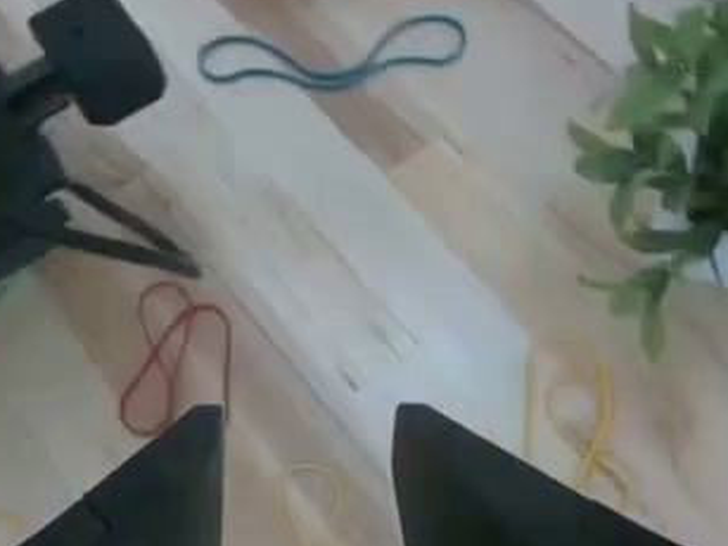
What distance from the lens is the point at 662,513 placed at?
358mm

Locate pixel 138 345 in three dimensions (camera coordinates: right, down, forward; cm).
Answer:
(-11.3, 3.6, 37.2)

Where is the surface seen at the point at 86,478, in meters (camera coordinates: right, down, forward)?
(-0.132, 0.098, 0.349)

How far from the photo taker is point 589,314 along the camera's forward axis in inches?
15.27

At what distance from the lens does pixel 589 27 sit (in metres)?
0.442

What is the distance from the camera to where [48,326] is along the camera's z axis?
1.224 feet

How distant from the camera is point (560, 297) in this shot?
15.36 inches

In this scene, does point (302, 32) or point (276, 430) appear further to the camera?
point (302, 32)

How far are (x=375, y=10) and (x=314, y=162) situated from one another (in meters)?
0.100

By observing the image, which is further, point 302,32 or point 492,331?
point 302,32

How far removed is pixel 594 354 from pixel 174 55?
0.272m

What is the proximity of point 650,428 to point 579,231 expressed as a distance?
99 millimetres

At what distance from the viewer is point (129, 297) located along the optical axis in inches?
14.96

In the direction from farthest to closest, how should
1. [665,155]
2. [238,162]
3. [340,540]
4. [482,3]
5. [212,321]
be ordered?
[482,3] > [238,162] > [212,321] > [340,540] > [665,155]

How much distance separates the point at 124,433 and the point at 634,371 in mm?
242

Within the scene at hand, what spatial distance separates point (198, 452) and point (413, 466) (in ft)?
0.094

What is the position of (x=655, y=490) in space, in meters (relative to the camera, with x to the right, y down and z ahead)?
(0.127, 0.097, 0.361)

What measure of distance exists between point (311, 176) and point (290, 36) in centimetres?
8.8

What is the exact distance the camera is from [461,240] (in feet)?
1.306

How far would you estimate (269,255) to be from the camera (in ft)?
1.283

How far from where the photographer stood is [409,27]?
440mm

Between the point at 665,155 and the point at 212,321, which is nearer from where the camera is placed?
the point at 665,155

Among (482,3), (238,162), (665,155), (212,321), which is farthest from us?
(482,3)
